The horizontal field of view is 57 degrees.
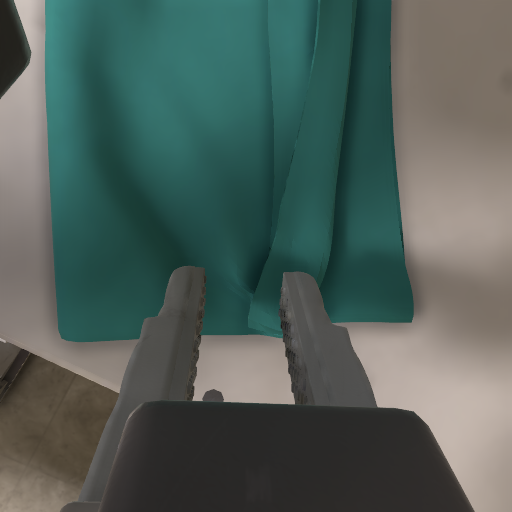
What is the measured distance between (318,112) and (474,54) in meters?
0.088

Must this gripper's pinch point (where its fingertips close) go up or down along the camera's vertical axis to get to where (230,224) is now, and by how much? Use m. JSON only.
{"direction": "up", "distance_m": 0.026}

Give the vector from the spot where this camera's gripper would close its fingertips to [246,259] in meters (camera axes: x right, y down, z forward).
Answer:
(0.001, -0.011, 0.033)

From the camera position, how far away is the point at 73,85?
18.0 centimetres

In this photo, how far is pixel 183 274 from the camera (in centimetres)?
15.5

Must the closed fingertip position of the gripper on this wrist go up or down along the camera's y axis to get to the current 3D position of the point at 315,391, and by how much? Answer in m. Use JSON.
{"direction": "down", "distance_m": 0.017}

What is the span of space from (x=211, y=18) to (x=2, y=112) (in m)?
0.095

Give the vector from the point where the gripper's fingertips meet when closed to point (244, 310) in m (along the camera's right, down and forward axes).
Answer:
(0.000, 0.011, 0.034)

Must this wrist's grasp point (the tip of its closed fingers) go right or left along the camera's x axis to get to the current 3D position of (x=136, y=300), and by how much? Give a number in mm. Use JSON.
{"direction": "left", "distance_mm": 42}

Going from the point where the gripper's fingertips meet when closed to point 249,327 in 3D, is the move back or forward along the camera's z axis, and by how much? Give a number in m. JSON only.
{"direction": "forward", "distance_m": 0.022}

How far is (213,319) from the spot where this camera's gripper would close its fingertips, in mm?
32

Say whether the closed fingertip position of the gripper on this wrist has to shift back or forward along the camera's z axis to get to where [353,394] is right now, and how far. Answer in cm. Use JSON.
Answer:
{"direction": "back", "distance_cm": 6.5}

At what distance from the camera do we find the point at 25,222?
0.643ft

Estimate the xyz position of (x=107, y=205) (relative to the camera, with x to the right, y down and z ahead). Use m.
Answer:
(-0.057, -0.019, 0.182)

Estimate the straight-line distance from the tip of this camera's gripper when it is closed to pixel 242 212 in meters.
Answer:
0.046

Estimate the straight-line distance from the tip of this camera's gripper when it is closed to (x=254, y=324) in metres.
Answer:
0.027

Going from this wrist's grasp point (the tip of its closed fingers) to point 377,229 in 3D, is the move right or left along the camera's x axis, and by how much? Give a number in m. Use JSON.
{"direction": "right", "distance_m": 0.059}

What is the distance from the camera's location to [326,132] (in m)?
0.199

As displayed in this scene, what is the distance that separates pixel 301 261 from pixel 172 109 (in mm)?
83

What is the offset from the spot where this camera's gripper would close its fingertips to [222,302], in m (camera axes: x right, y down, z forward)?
(-0.009, 0.007, 0.031)
